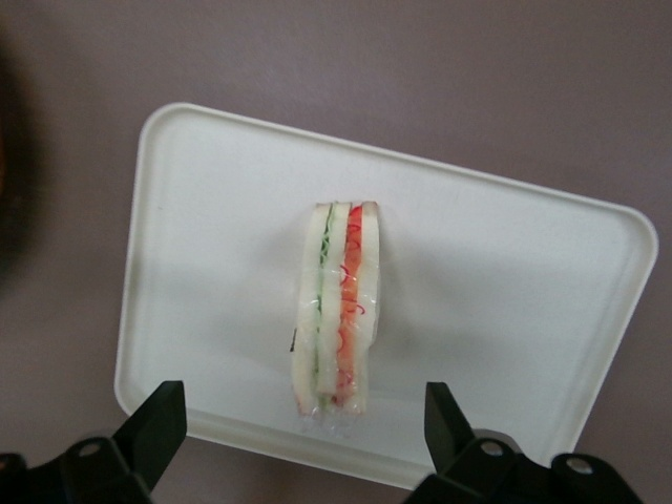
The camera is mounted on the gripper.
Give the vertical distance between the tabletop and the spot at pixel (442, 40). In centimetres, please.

0 cm

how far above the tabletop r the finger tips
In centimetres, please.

16 cm

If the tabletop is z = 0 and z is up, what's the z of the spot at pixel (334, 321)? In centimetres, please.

7 cm

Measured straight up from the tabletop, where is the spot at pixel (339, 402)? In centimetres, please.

7 cm

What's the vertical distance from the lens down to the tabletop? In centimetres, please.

30 cm

